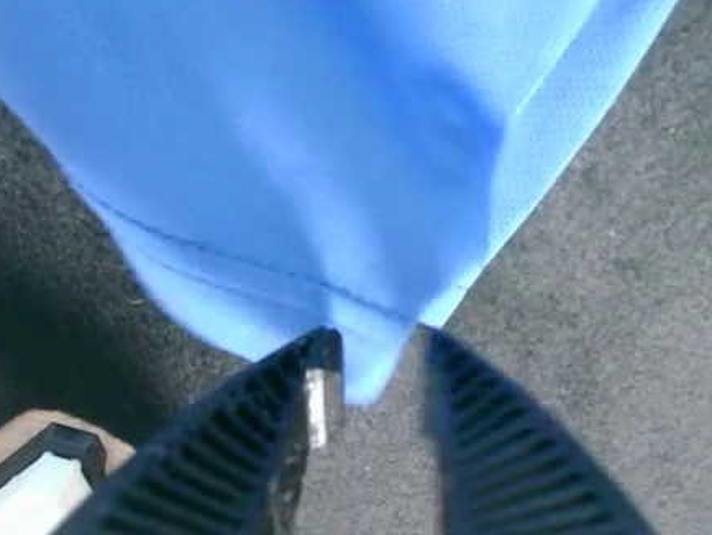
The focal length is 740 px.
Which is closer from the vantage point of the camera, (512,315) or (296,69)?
(296,69)

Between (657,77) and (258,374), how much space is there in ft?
0.329

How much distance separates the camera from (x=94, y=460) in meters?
0.200

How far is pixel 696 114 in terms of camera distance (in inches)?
6.05

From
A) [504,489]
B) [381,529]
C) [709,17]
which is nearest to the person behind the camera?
[504,489]

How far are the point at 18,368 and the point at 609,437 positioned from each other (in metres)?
0.156

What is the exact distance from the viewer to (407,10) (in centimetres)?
14.2

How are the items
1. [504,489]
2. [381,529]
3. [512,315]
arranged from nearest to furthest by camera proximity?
1. [504,489]
2. [512,315]
3. [381,529]

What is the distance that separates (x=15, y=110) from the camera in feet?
0.525

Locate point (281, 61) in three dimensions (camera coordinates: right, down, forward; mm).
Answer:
(-15, -41, 146)

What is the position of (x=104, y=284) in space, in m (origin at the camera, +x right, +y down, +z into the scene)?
(-0.062, 0.004, 0.185)

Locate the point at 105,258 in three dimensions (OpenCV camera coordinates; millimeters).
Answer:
(-60, -2, 181)

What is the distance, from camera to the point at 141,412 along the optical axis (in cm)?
20.4

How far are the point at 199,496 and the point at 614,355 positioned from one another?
0.124 m

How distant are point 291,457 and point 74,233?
0.316ft

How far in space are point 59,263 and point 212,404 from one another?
9.3 centimetres

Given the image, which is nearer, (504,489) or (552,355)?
(504,489)

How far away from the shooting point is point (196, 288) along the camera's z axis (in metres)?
0.168

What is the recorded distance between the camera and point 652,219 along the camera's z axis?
0.166 m

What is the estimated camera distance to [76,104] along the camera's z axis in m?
0.153

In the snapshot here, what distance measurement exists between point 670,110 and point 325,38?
73 millimetres

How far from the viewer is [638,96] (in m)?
0.152
